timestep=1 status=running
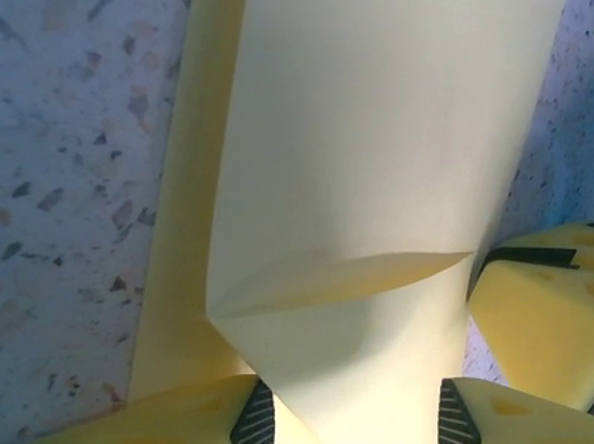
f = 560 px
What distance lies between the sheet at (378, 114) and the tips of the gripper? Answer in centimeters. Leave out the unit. 4.9
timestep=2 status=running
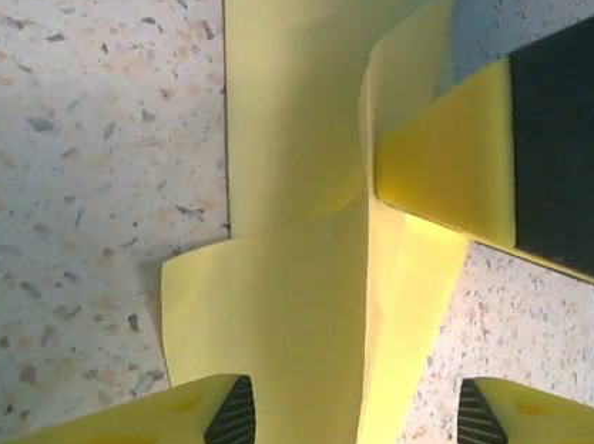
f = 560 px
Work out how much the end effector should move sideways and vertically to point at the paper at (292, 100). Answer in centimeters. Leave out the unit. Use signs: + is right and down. [-1.7, -2.9]
